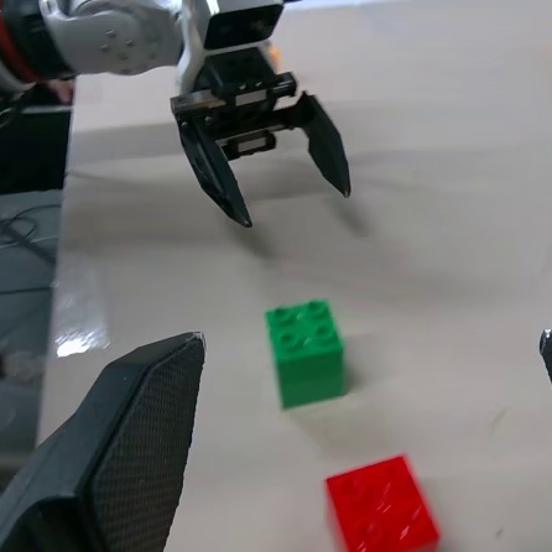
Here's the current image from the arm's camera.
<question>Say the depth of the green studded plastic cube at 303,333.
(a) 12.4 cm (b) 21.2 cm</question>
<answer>b</answer>
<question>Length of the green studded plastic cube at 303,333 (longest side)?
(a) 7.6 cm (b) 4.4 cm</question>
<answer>b</answer>
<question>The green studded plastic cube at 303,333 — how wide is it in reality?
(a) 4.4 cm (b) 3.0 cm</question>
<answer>b</answer>
